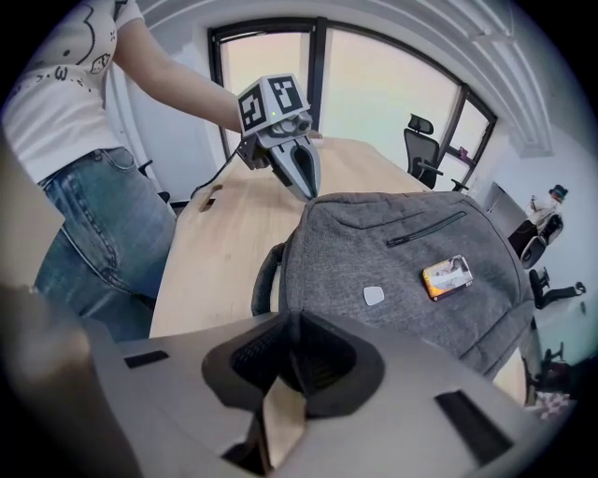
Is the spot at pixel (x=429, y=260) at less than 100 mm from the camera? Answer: No
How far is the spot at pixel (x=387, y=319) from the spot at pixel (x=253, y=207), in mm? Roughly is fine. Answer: About 286 mm
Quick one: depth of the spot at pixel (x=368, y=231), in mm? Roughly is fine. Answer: About 185 mm
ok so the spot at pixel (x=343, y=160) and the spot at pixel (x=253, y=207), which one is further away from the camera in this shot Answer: The spot at pixel (x=343, y=160)
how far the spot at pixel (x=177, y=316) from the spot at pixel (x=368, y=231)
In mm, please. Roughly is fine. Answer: About 284 mm
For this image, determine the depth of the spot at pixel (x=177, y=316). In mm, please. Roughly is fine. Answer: About 139 mm
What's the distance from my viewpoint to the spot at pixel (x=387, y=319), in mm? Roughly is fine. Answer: About 123 mm
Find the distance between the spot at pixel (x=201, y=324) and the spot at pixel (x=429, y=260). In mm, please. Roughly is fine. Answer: About 313 mm
